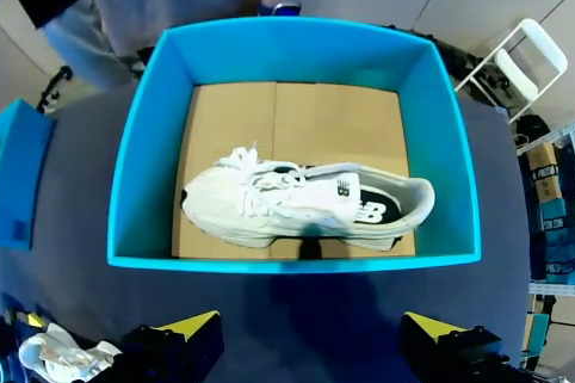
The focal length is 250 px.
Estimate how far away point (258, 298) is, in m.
0.324
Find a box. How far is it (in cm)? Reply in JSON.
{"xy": [249, 50], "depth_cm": 28.5}
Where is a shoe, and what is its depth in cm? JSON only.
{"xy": [249, 201], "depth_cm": 25.0}
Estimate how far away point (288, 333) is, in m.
0.322
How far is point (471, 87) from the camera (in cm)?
146.1
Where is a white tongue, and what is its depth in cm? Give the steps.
Pixel: (334, 195)
Opposite edges: (304, 185), (359, 201)
Apparent size = √((359 - 304)² + (201 - 185)²) = 57 px
Physical size ≈ 5.7 cm
Distance = focal length · physical size / apparent size = 250 · 5.7 / 57 = 25.0 cm
